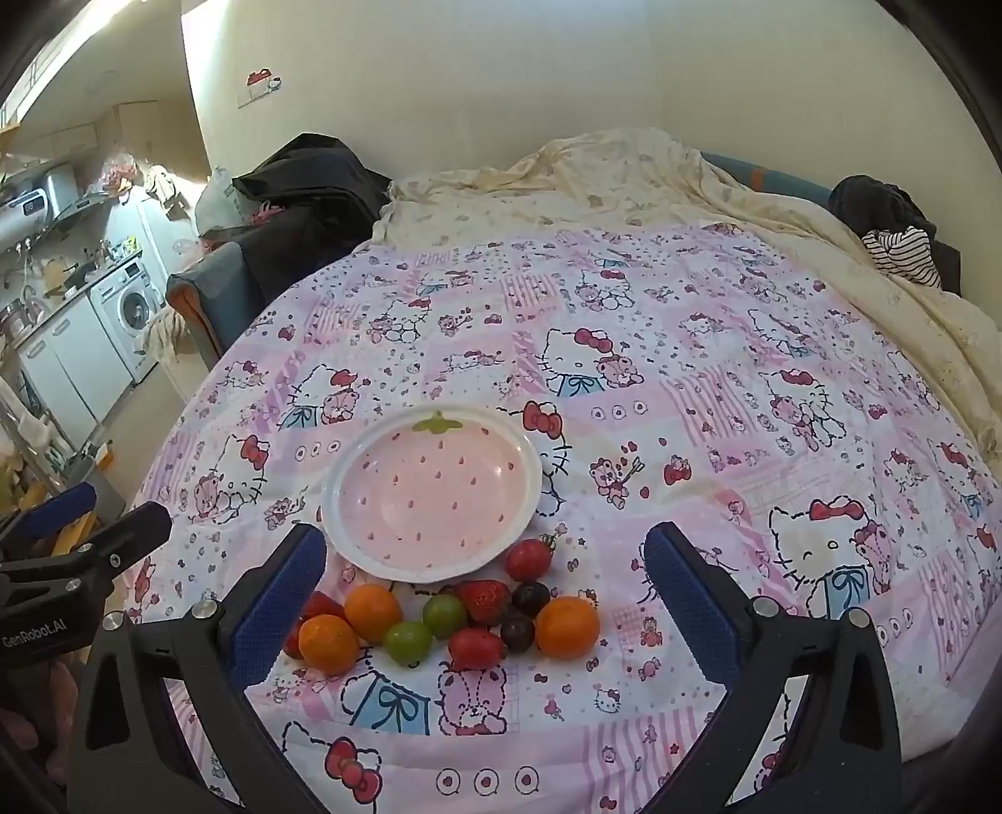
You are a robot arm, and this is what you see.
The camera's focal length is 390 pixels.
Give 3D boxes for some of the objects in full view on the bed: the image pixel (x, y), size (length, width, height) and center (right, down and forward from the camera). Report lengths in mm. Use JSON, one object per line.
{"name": "orange fruit", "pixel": [327, 643], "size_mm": [42, 39, 30], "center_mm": [-116, 166, 210]}
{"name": "orange fruit", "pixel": [567, 627], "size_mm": [40, 38, 17], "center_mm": [44, 140, 217]}
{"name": "red tomato", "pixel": [468, 648], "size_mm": [35, 25, 17], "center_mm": [-14, 156, 212]}
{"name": "green round fruit", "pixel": [408, 643], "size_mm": [30, 25, 18], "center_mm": [-59, 157, 217]}
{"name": "orange fruit", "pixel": [371, 610], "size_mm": [38, 37, 20], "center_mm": [-90, 146, 236]}

